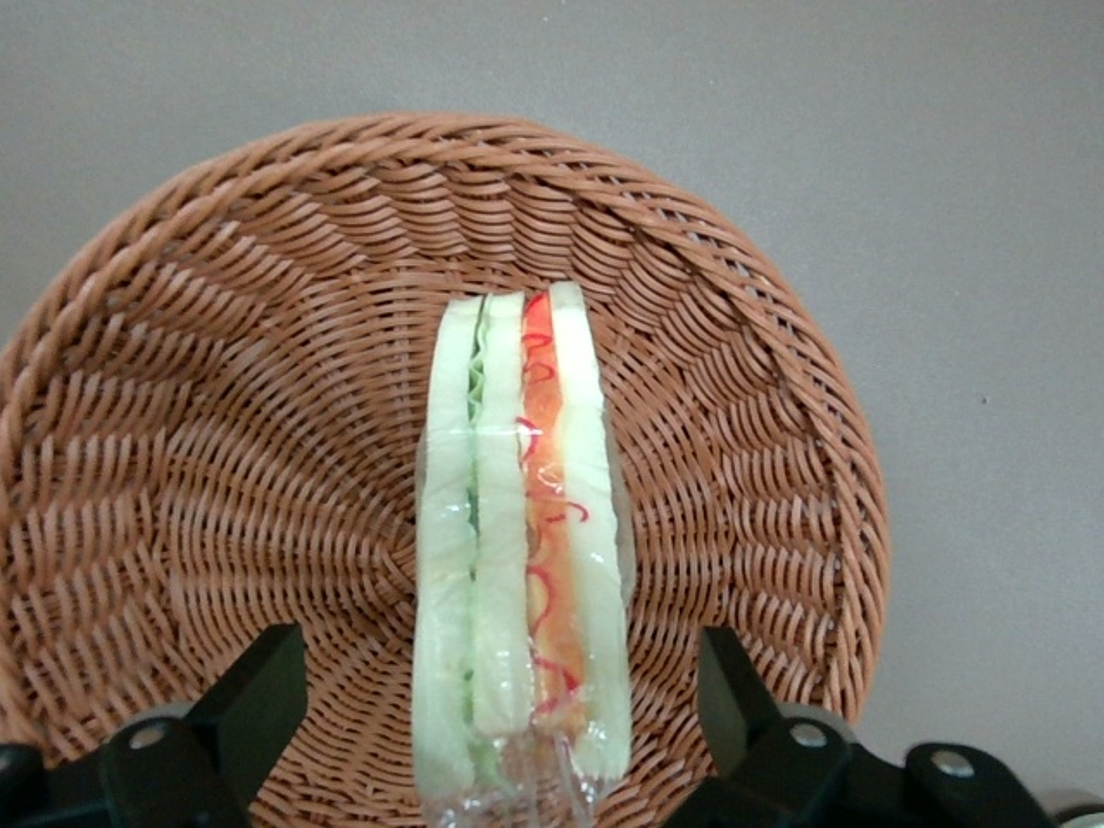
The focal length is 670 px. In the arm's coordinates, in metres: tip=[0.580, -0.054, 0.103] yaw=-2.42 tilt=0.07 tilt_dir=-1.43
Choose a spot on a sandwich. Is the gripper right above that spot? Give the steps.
Sandwich: pixel (520, 552)
Where the gripper would land: (507, 637)
Offset right in the picture ≈ 0.003 m
Offset up in the picture ≈ 0.021 m
Picture right, in the arm's axes = (cos(yaw), sin(yaw)) = (cos(-2.42), sin(-2.42)) = (-0.751, -0.661)
Picture up, in the arm's axes = (-sin(yaw), cos(yaw)) = (0.661, -0.751)
Move = offset right × picture right + offset up × picture up = 0.003 × (-0.751, -0.661) + 0.021 × (0.661, -0.751) = (0.012, -0.018) m
Goal = tip + move = (0.580, -0.054) + (0.012, -0.018) = (0.592, -0.072) m
Distance to move = √(0.012² + (-0.018)²) = 0.022 m
Lined up (within 0.02 m)? 0.022 ≥ 0.02, so no
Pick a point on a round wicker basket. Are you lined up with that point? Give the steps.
Round wicker basket: pixel (209, 433)
Where the gripper would land: (507, 637)
Offset right in the picture ≈ -0.111 m
Offset up in the picture ≈ 0.042 m
Picture right, in the arm's axes = (cos(yaw), sin(yaw)) = (cos(-2.42), sin(-2.42)) = (-0.751, -0.661)
Picture up, in the arm's axes = (-sin(yaw), cos(yaw)) = (0.661, -0.751)
Move = offset right × picture right + offset up × picture up = -0.111 × (-0.751, -0.661) + 0.042 × (0.661, -0.751) = (0.111, 0.042) m
Goal = tip + move = (0.580, -0.054) + (0.111, 0.042) = (0.691, -0.012) m
Distance to move = √(0.111² + 0.042²) = 0.119 m
Lined up (within 0.02 m)? 0.119 ≥ 0.02, so no
